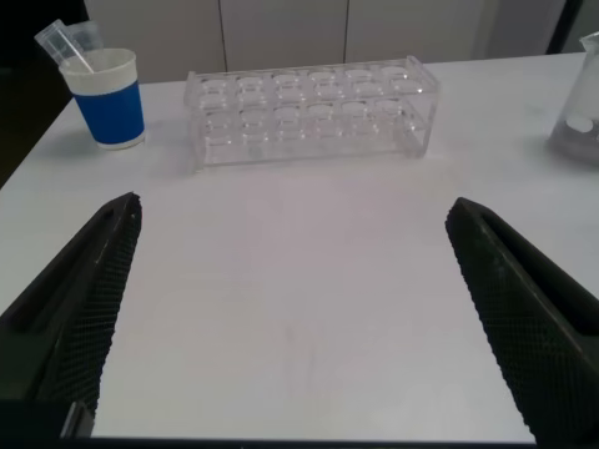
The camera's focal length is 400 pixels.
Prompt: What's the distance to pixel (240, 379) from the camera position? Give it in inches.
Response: 9.3

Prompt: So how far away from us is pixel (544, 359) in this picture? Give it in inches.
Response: 3.3

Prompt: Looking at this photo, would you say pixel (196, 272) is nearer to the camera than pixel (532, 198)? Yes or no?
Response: Yes.

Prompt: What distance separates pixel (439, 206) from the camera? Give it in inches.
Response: 14.3

